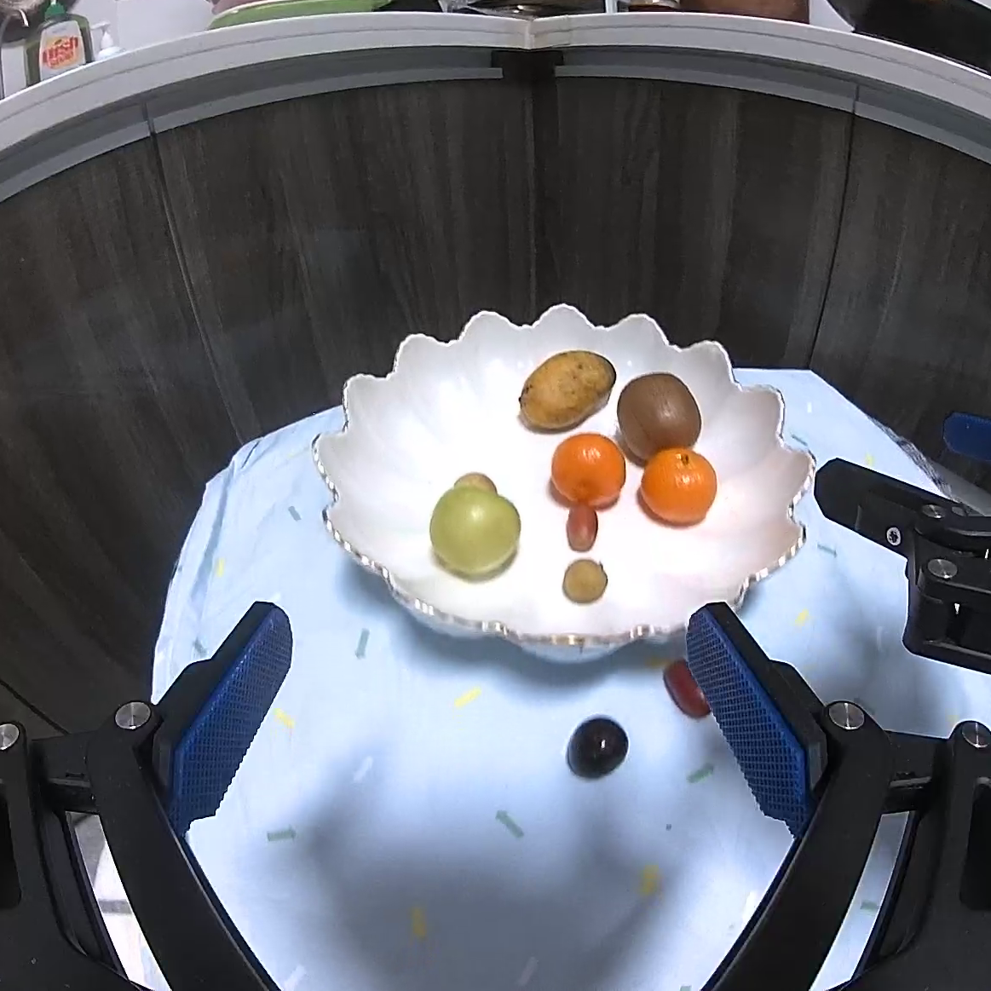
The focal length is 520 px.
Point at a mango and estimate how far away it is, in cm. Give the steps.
Location: (568, 389)
Edge pixels: (544, 361), (585, 419)
Apparent span = sqrt((585 - 544)**2 + (419 - 361)**2) = 71 px
Real span ~ 5.1 cm
Depth = focal length * real span / apparent span = 520 * 5.1 / 71 = 37.4 cm
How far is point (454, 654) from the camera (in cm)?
25.6
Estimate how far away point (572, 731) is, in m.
0.221
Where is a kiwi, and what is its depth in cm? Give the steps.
Location: (659, 415)
Edge pixels: (618, 430), (695, 401)
Apparent span = sqrt((695 - 618)**2 + (430 - 401)**2) = 82 px
Real span ~ 5.5 cm
Depth = focal length * real span / apparent span = 520 * 5.5 / 82 = 34.9 cm
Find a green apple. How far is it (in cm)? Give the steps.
Location: (474, 530)
Edge pixels: (440, 497), (507, 567)
Apparent span = sqrt((507 - 440)**2 + (567 - 497)**2) = 97 px
Real span ~ 5.1 cm
Depth = focal length * real span / apparent span = 520 * 5.1 / 97 = 27.3 cm
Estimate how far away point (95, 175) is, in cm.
26.8
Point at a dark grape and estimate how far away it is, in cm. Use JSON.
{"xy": [596, 747], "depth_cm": 19.5}
